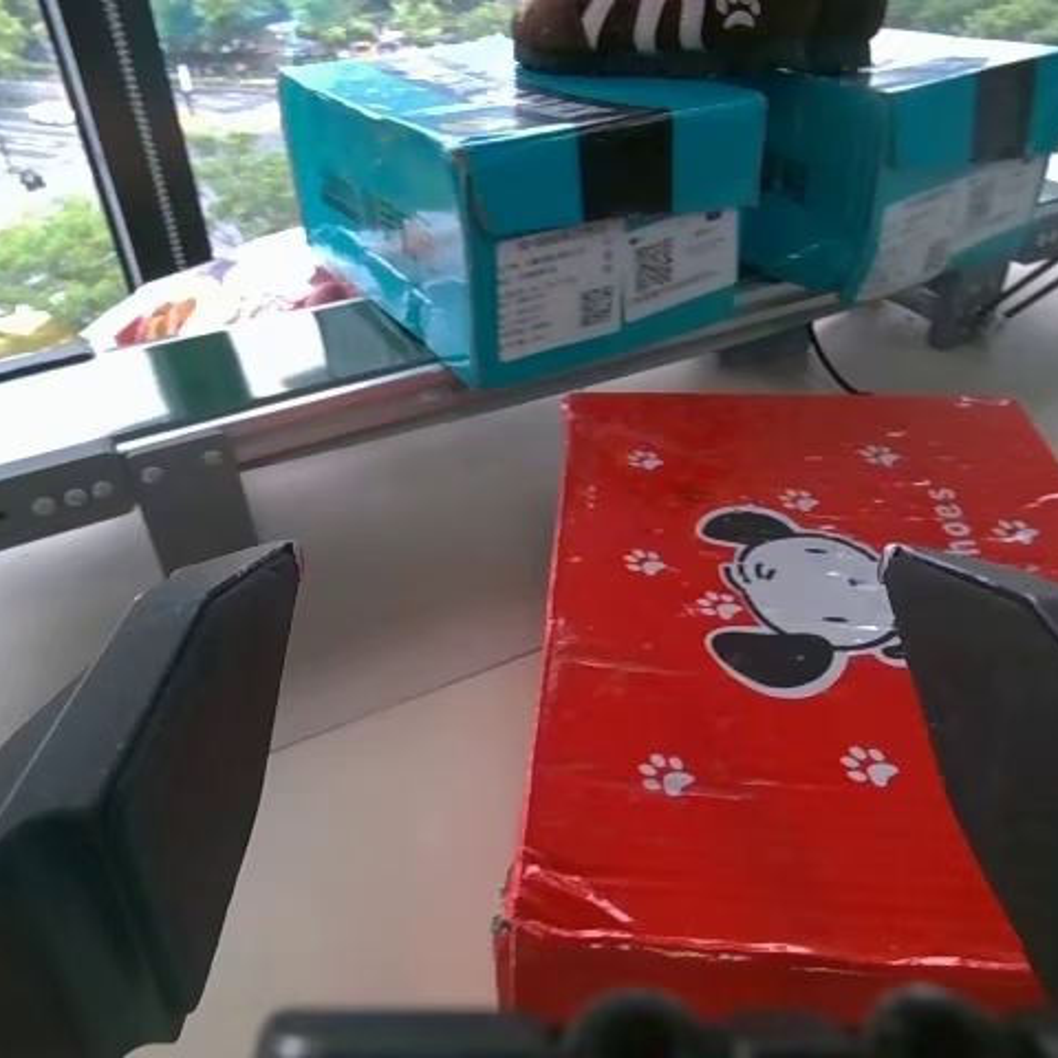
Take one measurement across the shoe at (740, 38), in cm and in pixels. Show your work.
Actual span ~ 14.3 cm
Edge pixels: (514, 38), (869, 38)
Span in the image = 869 - 514 = 355 px
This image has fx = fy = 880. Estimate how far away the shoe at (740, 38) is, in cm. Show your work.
Distance from the camera = focal length * actual span / span in the image = 880 * 14.3 / 355 = 35.4 cm
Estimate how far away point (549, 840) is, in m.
0.174
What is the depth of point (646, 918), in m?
0.160
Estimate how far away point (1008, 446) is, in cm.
28.1
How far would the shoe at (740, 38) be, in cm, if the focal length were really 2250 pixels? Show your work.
Distance from the camera = focal length * actual span / span in the image = 2250 * 14.3 / 355 = 90.6 cm
